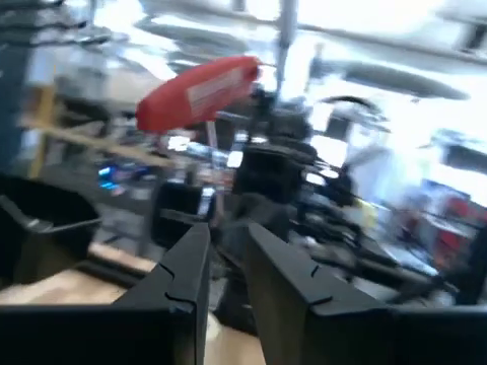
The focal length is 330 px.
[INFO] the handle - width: 2.6 cm
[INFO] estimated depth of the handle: 15.9 cm
